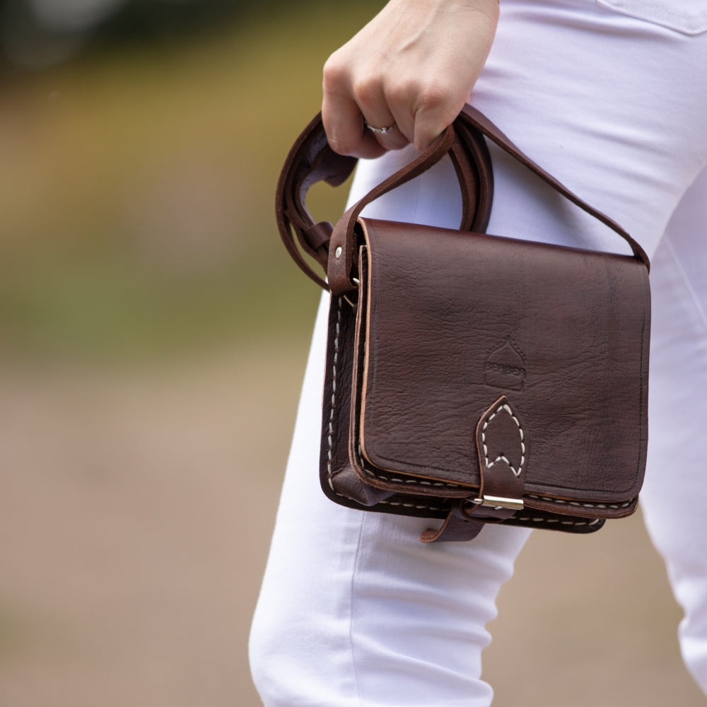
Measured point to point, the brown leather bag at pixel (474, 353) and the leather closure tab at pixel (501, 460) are 6 cm apart.
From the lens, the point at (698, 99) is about 83 cm away.
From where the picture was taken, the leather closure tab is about 77 cm away.
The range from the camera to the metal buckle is 77 cm.
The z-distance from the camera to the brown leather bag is 79 cm.
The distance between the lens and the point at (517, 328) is 80 cm.
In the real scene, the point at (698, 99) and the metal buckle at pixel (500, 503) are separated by 28 cm, point to point.
